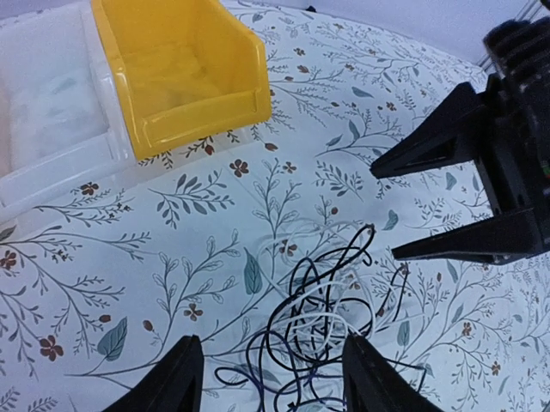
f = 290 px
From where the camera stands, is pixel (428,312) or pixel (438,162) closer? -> Pixel (438,162), it seems.
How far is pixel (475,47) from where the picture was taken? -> 0.579 meters or so.
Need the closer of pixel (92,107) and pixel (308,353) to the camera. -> Pixel (308,353), by the look of it.
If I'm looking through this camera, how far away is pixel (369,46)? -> About 0.422 meters from the camera.
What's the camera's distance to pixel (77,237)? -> 0.184 meters from the camera.
